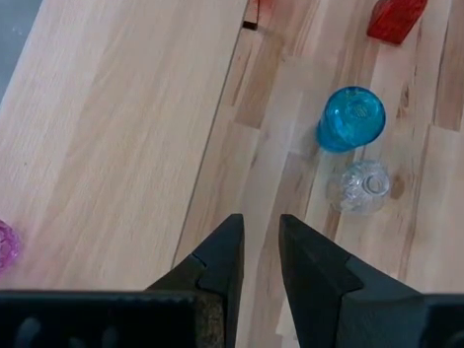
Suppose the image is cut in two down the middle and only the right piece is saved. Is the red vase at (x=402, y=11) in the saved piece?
Yes
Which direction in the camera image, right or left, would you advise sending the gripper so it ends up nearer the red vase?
Right
